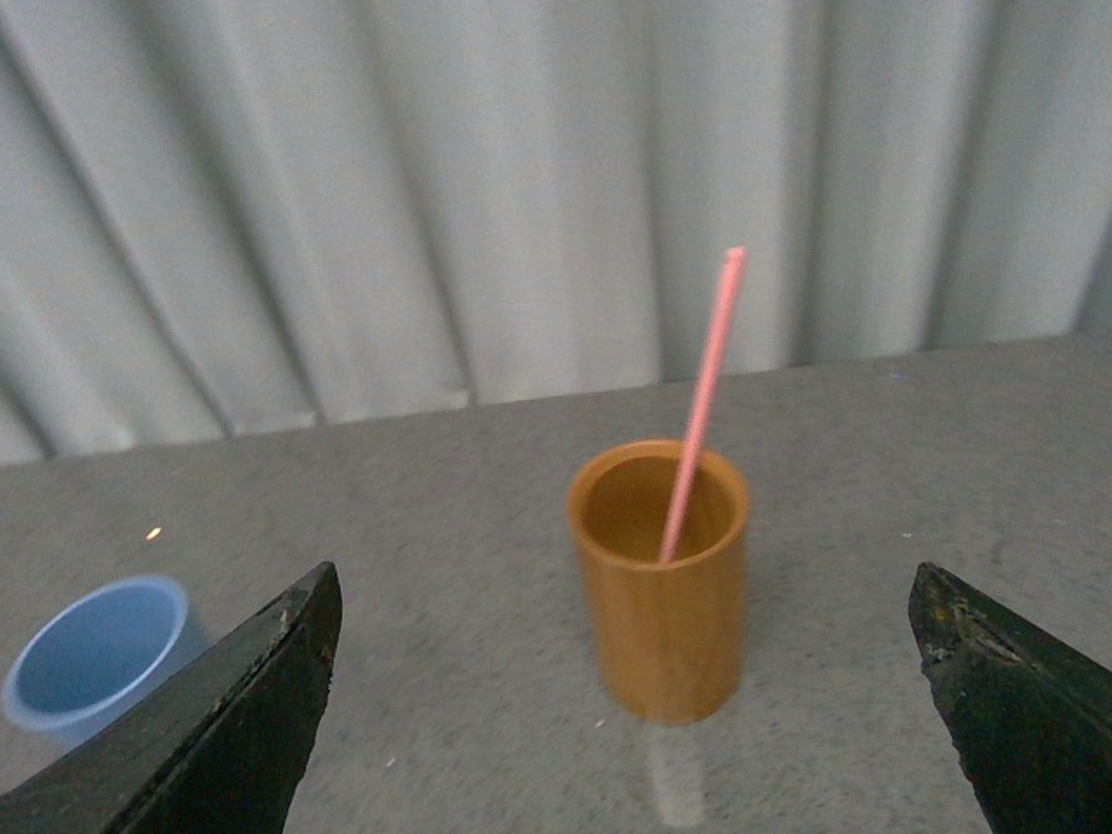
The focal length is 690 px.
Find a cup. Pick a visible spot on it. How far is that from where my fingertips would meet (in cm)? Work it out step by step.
Where the fingertips would meet: pixel (610, 580), depth: about 10.0 cm
Cup: pixel (669, 621), depth: about 30.1 cm
Forward = object depth - fingertip depth = 30.1 - 10.0 = 20.1 cm
Right of the fingertips: about 4.1 cm
Down from the fingertips: about 6.3 cm
Straight-line distance = sqrt(forward^2 + right^2 + down^2) = sqrt(20.1^2 + 4.1^2 + 6.3^2) = 21.5 cm
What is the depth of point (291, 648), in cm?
8.2
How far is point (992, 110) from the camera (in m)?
0.528
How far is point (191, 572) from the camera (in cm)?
50.2
